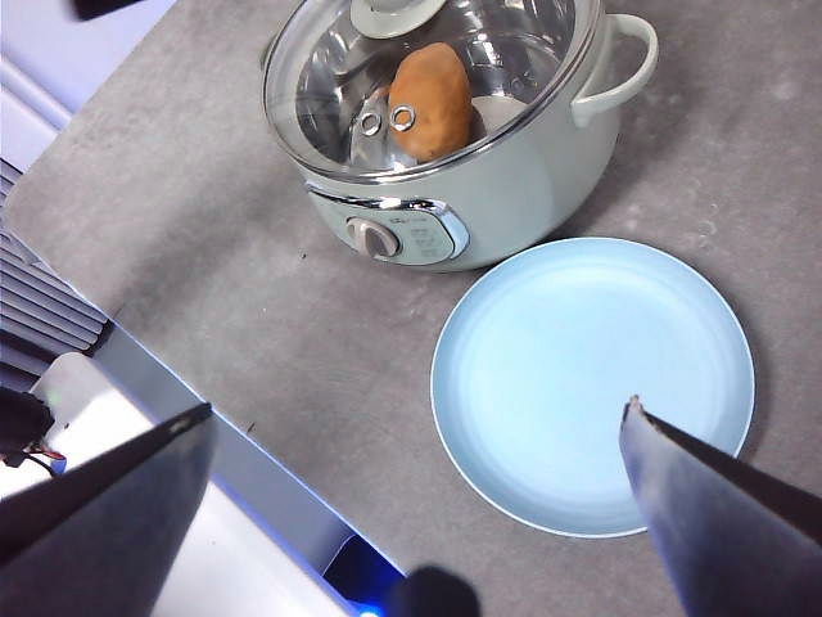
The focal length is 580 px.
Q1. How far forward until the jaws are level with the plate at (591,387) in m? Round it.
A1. 0.23m

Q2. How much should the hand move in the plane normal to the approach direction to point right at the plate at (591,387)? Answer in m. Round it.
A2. right by 0.11m, down by 0.12m

